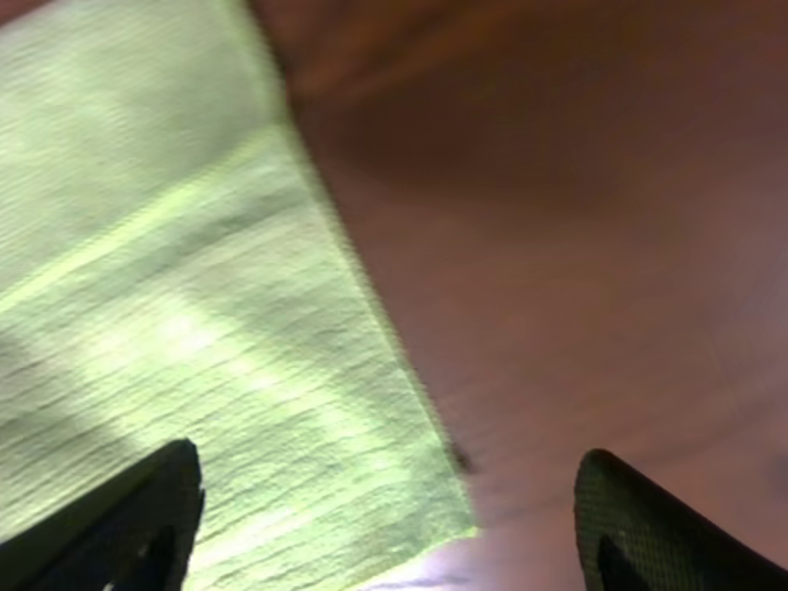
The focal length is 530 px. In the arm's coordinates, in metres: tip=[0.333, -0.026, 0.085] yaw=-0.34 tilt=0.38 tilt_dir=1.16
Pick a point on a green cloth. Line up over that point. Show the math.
Green cloth: at (119, 297)
Spot straight below the gripper: (379, 378)
Offset right in the picture ≈ -0.092 m
Offset up in the picture ≈ 0.028 m
Picture right, in the arm's axes = (cos(yaw), sin(yaw)) = (cos(-0.34), sin(-0.34)) = (0.943, -0.333)
Picture up, in the arm's axes = (-sin(yaw), cos(yaw)) = (0.333, 0.943)
Move = offset right * picture right + offset up * picture up = -0.092 * (0.943, -0.333) + 0.028 * (0.333, 0.943) = (-0.077, 0.057) m
New position = tip + move = (0.333, -0.026) + (-0.077, 0.057) = (0.256, 0.031) m
Length of the move = sqrt((-0.077)^2 + 0.057^2) = 0.096 m
Lined up before moving (within 0.02 m)? 0.096 >= 0.02, so no
